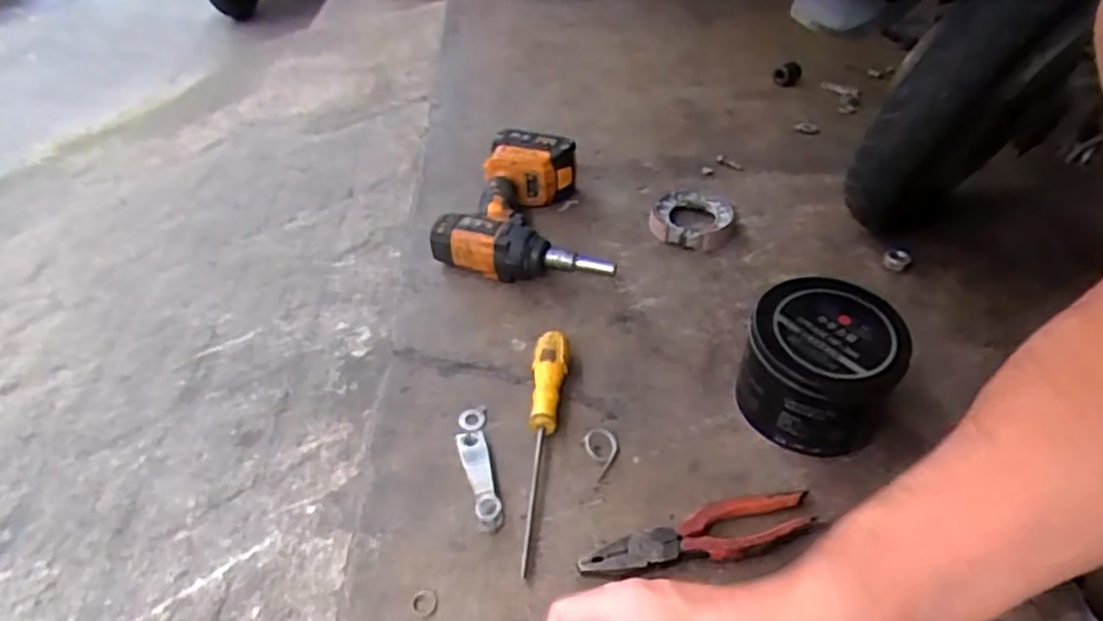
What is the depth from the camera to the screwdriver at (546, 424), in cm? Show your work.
Edge pixels: (539, 336), (525, 577)
Physical size parallel to the image plane: about 20.5 cm
Size in pixels = sqrt((539 - 525)^2 + (577 - 336)^2) = 241 px
Focal length: about 690 px
Depth = focal length * physical size / size in pixels = 690 * 20.5 / 241 = 58.7 cm
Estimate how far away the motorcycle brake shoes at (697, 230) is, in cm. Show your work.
Edge pixels: (649, 211), (735, 229)
Physical size parallel to the image plane: about 11.1 cm
Size in pixels = sqrt((735 - 649)^2 + (229 - 211)^2) = 88 px
Depth = focal length * physical size / size in pixels = 690 * 11.1 / 88 = 87.0 cm
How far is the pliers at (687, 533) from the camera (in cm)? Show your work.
Edge pixels: (578, 571), (806, 494)
Physical size parallel to the image plane: about 18.2 cm
Size in pixels = sqrt((806 - 578)^2 + (571 - 494)^2) = 241 px
Depth = focal length * physical size / size in pixels = 690 * 18.2 / 241 = 52.1 cm
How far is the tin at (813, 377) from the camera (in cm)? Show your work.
Edge pixels: (823, 277), (823, 457)
Physical size parallel to the image plane: about 15.8 cm
Size in pixels = 457 - 277 = 180 px
Depth = focal length * physical size / size in pixels = 690 * 15.8 / 180 = 60.6 cm
